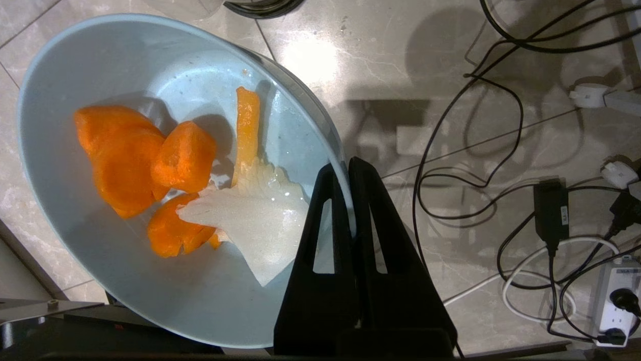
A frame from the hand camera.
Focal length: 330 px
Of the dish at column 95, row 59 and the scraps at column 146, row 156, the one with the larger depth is the scraps.
